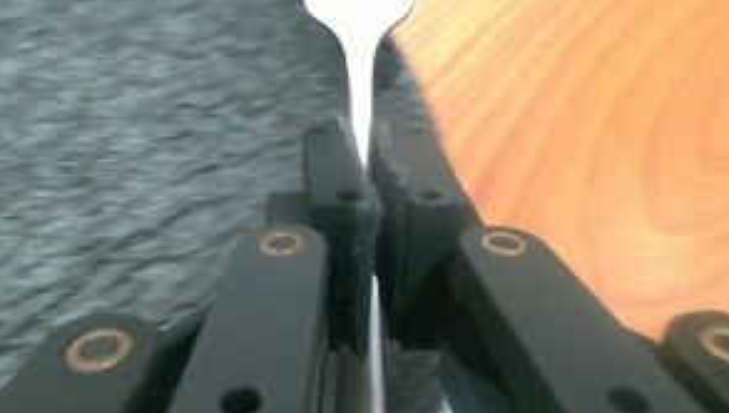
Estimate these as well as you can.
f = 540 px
Question: What's the straight distance from the spot at 369,13 over to the spot at 115,357, in cm?
Answer: 9.1 cm

Question: Depth difference? the spot at 260,38 vs. the spot at 113,349. Answer in cm.
Answer: 7.1 cm

Question: Of the spot at 369,13 and the spot at 334,172, which is a longer way from the camera?
Answer: The spot at 369,13

Question: I want to know how far the spot at 115,357 is from the camera. Answer in cm.
Answer: 6.0 cm

Question: From where this photo was taken, how far away is the spot at 523,376, in cm?
Answer: 6.1 cm

Question: the spot at 409,262 further than 5 cm from cam
Answer: Yep

Question: Any idea how far the spot at 113,349 is from the spot at 260,38, in cm?
Answer: 9.3 cm

